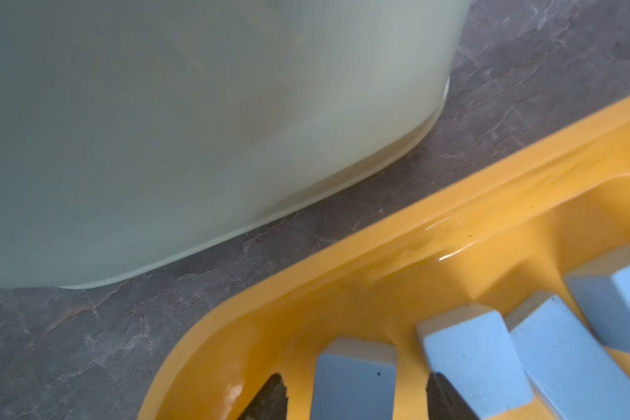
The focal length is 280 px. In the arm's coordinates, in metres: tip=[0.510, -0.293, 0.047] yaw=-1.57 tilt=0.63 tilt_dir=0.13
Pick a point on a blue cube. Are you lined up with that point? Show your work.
Blue cube: pixel (352, 403)
Going straight down, the gripper lands at: (358, 373)
Error right in the image ≈ -0.002 m
Error up in the image ≈ -0.009 m
Image right, in the arm's axes = (cos(yaw), sin(yaw)) = (cos(-1.57), sin(-1.57)) = (0.001, -1.000)
Image up, in the arm's axes = (-sin(yaw), cos(yaw)) = (1.000, 0.001)
Move = error right × image right + error up × image up = -0.002 × (0.001, -1.000) + (-0.009) × (1.000, 0.001) = (-0.009, 0.002) m
Goal = tip + move = (0.510, -0.293) + (-0.009, 0.002) = (0.501, -0.291) m
Length of the move = √((-0.009)² + 0.002²) = 0.009 m
Lined up (within 0.02 m)? 0.009 < 0.02, so yes
